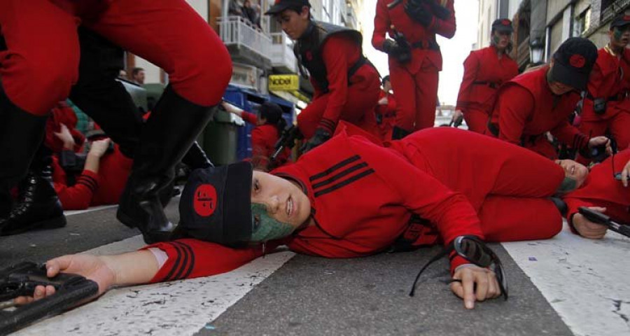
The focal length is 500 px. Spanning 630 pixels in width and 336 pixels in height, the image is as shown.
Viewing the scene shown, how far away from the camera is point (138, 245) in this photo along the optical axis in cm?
221

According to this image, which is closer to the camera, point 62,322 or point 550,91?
point 62,322

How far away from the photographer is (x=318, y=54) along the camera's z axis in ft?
13.7

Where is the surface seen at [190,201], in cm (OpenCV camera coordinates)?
(-40, 11, 162)

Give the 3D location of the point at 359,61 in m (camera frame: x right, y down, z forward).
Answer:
(0.39, -0.93, 4.34)

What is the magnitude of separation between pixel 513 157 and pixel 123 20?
5.59 ft

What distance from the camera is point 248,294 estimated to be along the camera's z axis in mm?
1465

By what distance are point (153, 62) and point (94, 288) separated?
35.8 inches

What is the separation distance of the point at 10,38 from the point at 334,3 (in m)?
41.3

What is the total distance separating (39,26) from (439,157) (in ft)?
5.03

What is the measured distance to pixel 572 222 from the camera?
2.42m

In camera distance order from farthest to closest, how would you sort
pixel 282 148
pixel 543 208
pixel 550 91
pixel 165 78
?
1. pixel 165 78
2. pixel 282 148
3. pixel 550 91
4. pixel 543 208

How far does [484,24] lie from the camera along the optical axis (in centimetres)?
4316

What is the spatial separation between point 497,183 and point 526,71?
6.24 ft

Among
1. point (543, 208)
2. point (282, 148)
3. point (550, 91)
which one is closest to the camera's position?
point (543, 208)

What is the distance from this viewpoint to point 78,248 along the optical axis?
2148 mm

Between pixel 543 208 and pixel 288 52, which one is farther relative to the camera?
pixel 288 52

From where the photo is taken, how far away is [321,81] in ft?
14.4

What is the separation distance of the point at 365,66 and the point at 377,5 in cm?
85

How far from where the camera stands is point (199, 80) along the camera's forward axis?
1.88 meters

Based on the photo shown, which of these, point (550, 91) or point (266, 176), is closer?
point (266, 176)

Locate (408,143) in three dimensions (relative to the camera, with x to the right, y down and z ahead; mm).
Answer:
(414, -110, 2209)

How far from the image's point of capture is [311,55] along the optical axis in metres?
4.21
